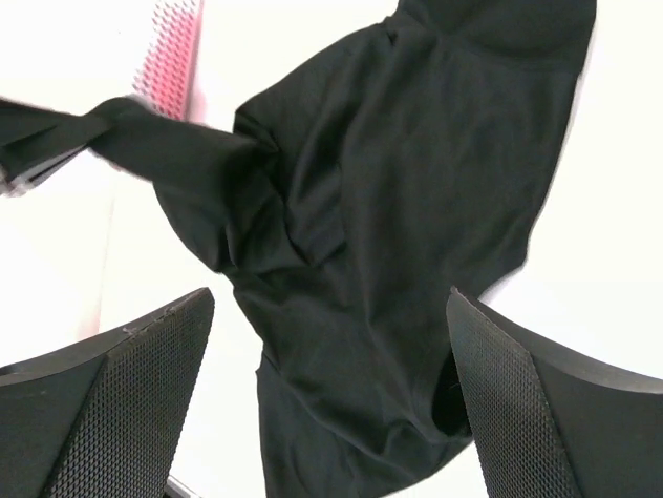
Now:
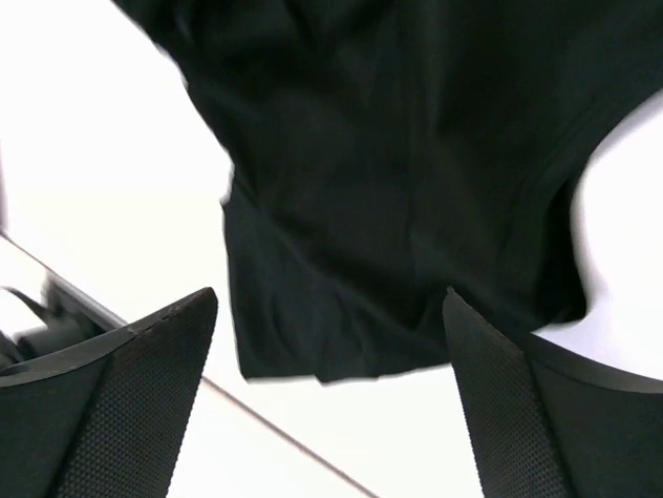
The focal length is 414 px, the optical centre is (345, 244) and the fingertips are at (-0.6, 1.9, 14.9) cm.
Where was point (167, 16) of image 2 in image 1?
[225, 252]
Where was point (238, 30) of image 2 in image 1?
[267, 260]
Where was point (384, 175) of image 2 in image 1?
[357, 348]
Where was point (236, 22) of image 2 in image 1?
[266, 255]
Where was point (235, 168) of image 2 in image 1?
[264, 346]
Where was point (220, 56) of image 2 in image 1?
[257, 275]
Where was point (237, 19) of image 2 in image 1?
[267, 254]
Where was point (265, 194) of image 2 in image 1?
[284, 364]
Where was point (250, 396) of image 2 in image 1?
out of view
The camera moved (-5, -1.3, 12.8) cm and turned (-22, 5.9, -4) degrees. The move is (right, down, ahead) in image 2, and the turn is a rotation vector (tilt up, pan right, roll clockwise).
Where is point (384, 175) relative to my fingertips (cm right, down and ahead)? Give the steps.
Match in image 1: (357, 348)
Lens distortion: small
Corrected for the turn = (357, 348) rotated by (22, -5.9, 4) degrees = (312, 186)
Disparity in x = 312 - 384 = -72 px
Pixels from centre = 312 - 345 = -33 px
Depth = (focal length * move right - pixels from centre * move ahead) / disparity = (414 * (-5) - (-33) * 12.8) / (-72) = (-2070 - (-422.4)) / (-72) = -1647.6 / (-72) = 22.9 cm
Right of the camera = (x - centre x) * depth / focal length = (384 - 345) * 22.9 / 414 = 2.2 cm
Down from the camera = (y - centre y) * depth / focal length = (175 - 244) * 22.9 / 414 = -3.8 cm
From the fingertips = (right, down, depth) - fingertips = (2.2, -3.8, 22.9) - (-0.6, 1.9, 14.9) = (2.8, -5.7, 8.0) cm
Would the fingertips close on that exact spot? no
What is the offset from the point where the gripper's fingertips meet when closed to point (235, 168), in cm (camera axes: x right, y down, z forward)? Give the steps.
Match in image 1: (264, 346)
Lens distortion: small, but there's too little parallax to triangulate reliably
Estimated depth ~ 28.8 cm
Right of the camera = (x - centre x) * depth / focal length = (235 - 345) * 28.8 / 414 = -7.7 cm
Down from the camera = (y - centre y) * depth / focal length = (168 - 244) * 28.8 / 414 = -5.3 cm
From the fingertips = (right, down, depth) - fingertips = (-7.7, -5.3, 28.8) - (-0.6, 1.9, 14.9) = (-7.1, -7.2, 13.9) cm
Would the fingertips close on that exact spot? no
